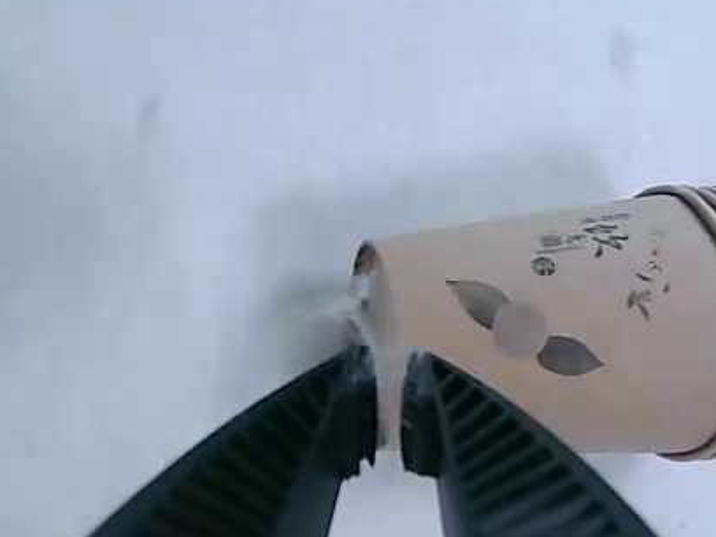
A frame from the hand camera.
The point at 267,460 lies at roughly 10.8 centimeters from the camera.
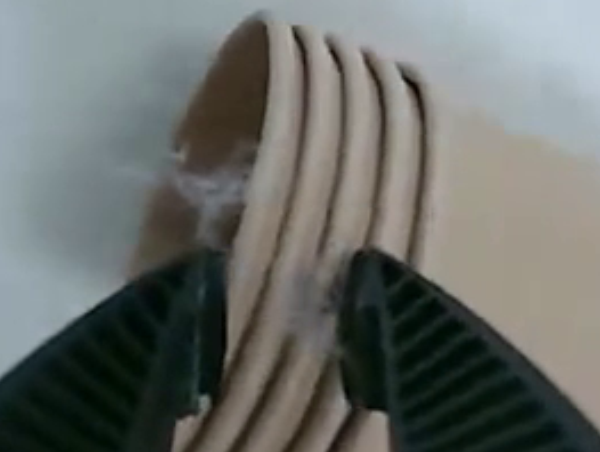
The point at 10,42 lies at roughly 17.9 centimeters from the camera.
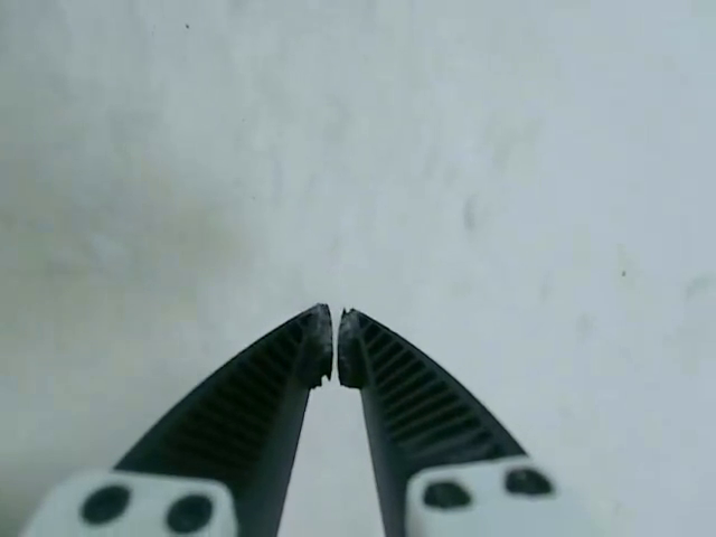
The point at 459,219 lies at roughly 19.1 centimeters from the camera.
